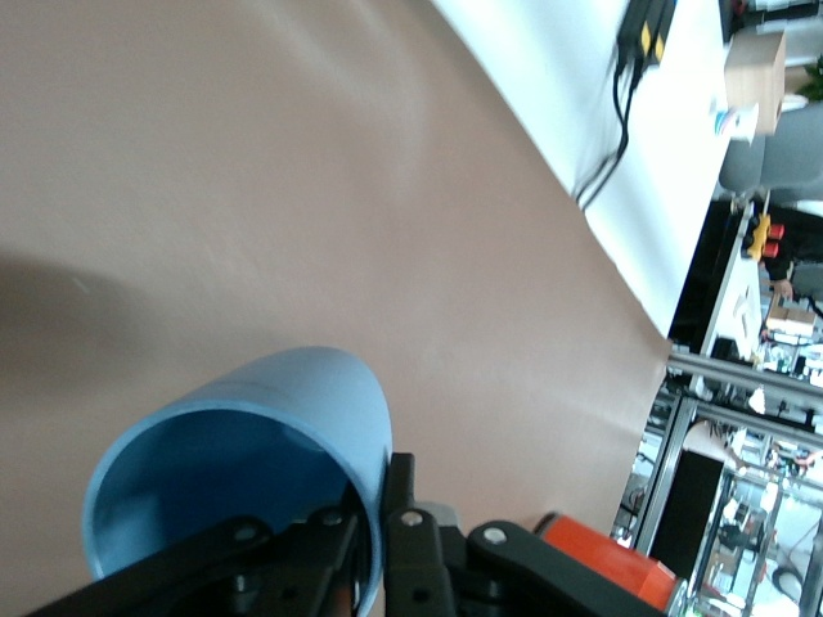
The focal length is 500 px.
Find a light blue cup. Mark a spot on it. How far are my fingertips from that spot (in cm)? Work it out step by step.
Where the fingertips would meet: at (384, 502), depth ≈ 16.4 cm
Light blue cup: at (266, 444), depth ≈ 21.3 cm
Ahead = object depth − fingertip depth = 21.3 − 16.4 = 4.9 cm
Right of the fingertips ≈ -5.3 cm
Down from the fingertips ≈ -0.7 cm
Straight-line distance = √(ahead² + right² + down²) = √(4.9² + (-5.3)² + (-0.7)²) = 7.3 cm
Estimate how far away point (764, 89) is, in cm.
97.9
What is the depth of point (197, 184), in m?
0.280
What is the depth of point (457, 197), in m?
0.461
